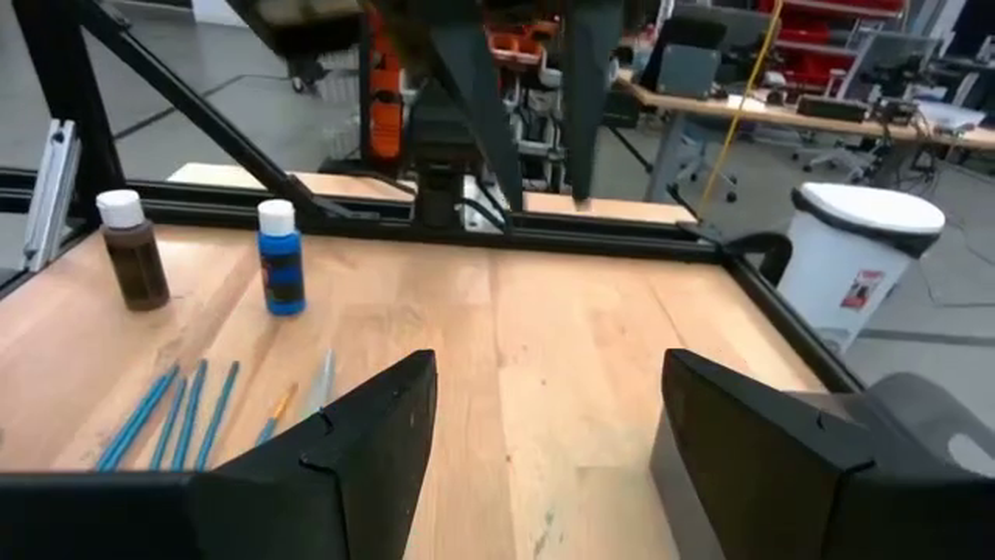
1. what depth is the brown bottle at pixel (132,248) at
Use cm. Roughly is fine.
40 cm, roughly.
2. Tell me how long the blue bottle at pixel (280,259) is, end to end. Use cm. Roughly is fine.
Roughly 10 cm.
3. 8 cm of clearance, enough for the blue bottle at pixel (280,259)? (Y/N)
Y
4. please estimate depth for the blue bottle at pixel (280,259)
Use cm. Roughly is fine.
It's 41 cm away.
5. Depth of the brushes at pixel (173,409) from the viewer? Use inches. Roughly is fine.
Somewhere near 13 in.
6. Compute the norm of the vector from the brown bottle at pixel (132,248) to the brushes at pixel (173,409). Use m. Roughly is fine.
Just about 0.15 m.
